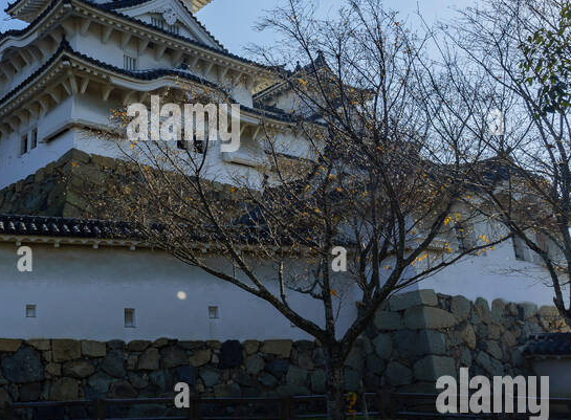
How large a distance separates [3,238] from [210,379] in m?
6.34

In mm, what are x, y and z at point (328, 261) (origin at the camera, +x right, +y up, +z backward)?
(634, -822, -10947)

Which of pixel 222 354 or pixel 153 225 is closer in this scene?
pixel 153 225

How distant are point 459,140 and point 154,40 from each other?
749 inches

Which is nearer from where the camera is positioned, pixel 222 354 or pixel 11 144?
pixel 222 354

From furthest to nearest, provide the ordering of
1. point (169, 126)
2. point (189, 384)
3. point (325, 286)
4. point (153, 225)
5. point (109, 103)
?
point (109, 103), point (169, 126), point (189, 384), point (153, 225), point (325, 286)

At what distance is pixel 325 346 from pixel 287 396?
390 centimetres

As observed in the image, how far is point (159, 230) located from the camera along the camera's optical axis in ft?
44.1

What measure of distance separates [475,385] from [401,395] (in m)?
3.52

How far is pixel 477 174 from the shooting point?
1102 centimetres

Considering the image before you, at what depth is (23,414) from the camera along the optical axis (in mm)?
13750

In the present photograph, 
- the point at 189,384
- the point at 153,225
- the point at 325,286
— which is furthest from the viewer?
the point at 189,384

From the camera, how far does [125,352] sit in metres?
15.7

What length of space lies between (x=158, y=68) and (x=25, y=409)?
1600 cm

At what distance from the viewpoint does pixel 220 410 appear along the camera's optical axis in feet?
53.7

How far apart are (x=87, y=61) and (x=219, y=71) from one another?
852cm

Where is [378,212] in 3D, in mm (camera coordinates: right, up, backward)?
(1611, -8, -12209)

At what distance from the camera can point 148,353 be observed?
16008mm

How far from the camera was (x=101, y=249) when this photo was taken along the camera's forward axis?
15.7 metres

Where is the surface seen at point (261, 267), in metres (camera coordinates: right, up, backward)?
(-0.75, -1.53, -17.69)

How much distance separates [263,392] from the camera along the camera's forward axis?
57.4ft

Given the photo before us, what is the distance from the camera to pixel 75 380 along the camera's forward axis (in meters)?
14.9

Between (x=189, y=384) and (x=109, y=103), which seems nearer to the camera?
(x=189, y=384)
